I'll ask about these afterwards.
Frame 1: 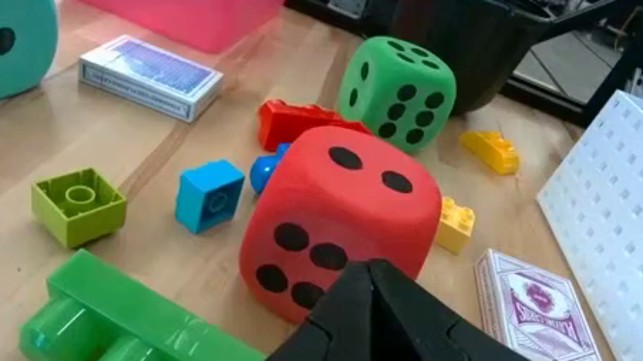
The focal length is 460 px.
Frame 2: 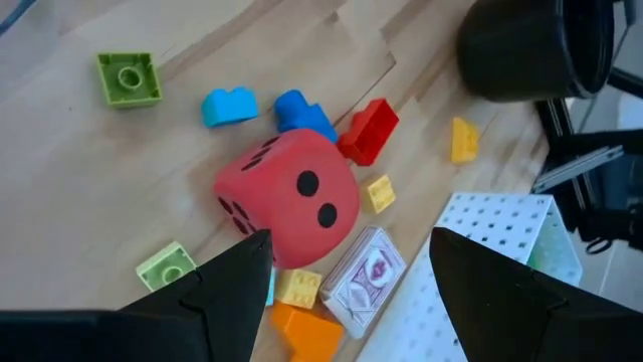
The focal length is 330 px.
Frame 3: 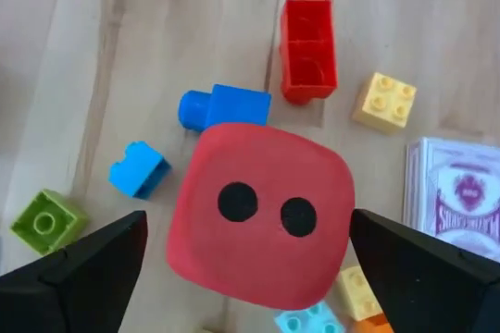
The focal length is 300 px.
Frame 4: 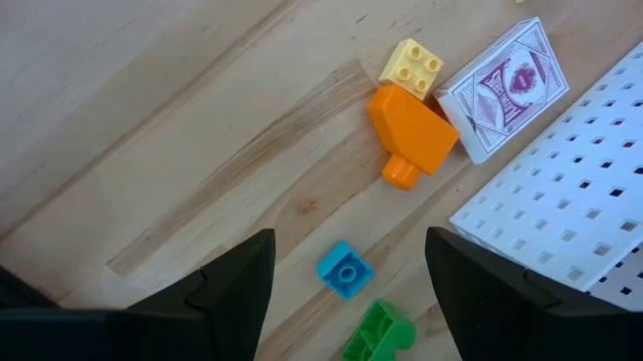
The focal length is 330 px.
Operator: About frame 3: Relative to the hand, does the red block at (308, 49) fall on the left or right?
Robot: Right.
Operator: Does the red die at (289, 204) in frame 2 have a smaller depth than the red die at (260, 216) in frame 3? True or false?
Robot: False.
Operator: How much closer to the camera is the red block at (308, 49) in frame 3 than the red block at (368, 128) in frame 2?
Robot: 0.115 metres.
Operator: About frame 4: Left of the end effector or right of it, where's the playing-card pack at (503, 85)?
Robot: Right.
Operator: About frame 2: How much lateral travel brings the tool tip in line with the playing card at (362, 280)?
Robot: 0.029 metres to the right.
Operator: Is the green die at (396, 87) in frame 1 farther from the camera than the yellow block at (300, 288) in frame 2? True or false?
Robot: True.
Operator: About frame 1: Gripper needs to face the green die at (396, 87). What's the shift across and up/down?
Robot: 0.047 metres to the right / 0.011 metres up.
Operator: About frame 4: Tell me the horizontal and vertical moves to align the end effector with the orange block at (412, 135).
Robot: 0.051 metres to the right / 0.009 metres up.
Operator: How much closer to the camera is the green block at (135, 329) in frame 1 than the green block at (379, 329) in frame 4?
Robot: 0.097 metres.
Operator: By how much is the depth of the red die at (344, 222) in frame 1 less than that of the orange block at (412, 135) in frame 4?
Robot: 0.032 metres.
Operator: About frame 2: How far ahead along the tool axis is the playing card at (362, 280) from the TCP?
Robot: Approx. 0.182 metres.
